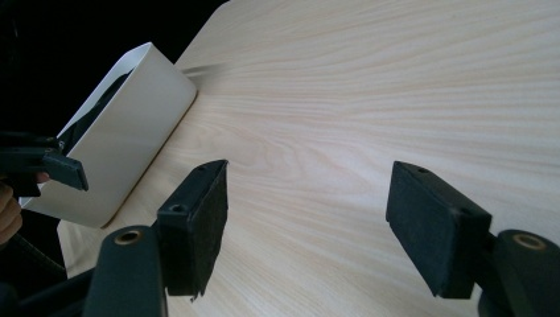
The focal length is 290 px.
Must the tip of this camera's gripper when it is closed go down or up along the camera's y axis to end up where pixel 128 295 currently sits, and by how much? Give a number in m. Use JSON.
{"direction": "down", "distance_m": 0.017}

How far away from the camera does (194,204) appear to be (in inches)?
2.75

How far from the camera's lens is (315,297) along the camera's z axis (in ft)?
0.546

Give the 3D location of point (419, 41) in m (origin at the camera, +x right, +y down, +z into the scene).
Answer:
(0.109, -0.092, 0.224)

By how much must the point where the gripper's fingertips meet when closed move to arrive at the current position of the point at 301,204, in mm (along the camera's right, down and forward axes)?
(7, 27, 98)

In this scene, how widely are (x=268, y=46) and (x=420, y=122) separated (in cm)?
26.6

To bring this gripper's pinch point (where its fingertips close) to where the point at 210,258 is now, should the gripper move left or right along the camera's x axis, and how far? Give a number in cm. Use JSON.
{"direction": "left", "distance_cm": 2.8}

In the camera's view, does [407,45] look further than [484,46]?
Yes

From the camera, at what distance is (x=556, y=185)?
0.414ft

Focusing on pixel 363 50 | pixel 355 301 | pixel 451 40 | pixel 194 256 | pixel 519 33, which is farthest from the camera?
pixel 363 50

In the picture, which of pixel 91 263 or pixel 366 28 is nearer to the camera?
pixel 366 28

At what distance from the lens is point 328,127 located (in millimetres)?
235

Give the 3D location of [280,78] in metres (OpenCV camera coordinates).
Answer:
(0.001, -0.091, 0.326)

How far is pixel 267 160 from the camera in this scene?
0.263 meters

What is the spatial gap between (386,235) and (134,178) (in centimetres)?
36.5

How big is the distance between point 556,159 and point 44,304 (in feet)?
0.628

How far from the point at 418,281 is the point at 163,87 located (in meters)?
0.393

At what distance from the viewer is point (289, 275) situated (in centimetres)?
18.5

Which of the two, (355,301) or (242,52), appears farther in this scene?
(242,52)

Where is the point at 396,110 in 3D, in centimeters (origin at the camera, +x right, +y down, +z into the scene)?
(8.3, -3.4, 20.2)

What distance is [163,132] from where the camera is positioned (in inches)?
16.69

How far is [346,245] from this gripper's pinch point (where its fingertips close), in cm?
8.1

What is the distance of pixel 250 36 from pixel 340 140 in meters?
0.314

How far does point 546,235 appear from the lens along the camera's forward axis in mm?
120

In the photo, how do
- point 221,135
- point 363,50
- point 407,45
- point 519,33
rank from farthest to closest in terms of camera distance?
point 221,135 > point 363,50 > point 407,45 > point 519,33

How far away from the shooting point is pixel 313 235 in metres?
0.190

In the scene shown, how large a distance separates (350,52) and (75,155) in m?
0.341
